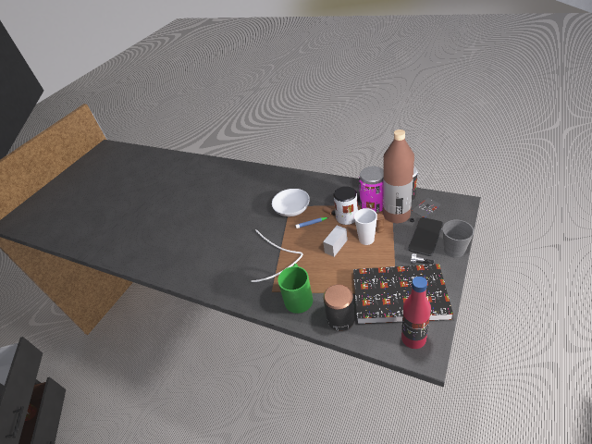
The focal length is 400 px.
Which is at a greater distance from the camera, the block near (x=335, y=240) or the bottle near (x=416, y=315)? Use a full sentence. Checking the block near (x=335, y=240) against the bottle near (x=416, y=315), the farther from the camera turns out to be the block.
dist the block near (x=335, y=240) to the phone near (x=425, y=236)? Use a full sentence. The 3D distance between the block near (x=335, y=240) and the phone near (x=425, y=236) comes to 28 cm.
From where this photo was taken, how far away is the cup near (x=365, y=228)? Use a full sentence. The cup near (x=365, y=228) has a depth from the camera of 117 cm.
Which one is closer to the lens, the phone near (x=425, y=236) or pixel (x=474, y=390), in this image? Use a full sentence. Of the phone near (x=425, y=236) and pixel (x=474, y=390), nearest the camera position is the phone near (x=425, y=236).
What's the range from the camera to pixel (x=102, y=146)? Use a full sentence. Seen from the camera, pixel (x=102, y=146) lies at a depth of 195 cm.
Does pixel (x=371, y=302) lie farther from the camera than pixel (x=173, y=218)? nope
How far is pixel (x=306, y=442) from me, looking through this camera? Tell me briefly. Pixel (x=306, y=442) lies at roughly 160 cm from the camera.
How far does pixel (x=406, y=322) lie from the point of view of this shot? Tell me briefly. Pixel (x=406, y=322) appears at a camera distance of 92 cm.
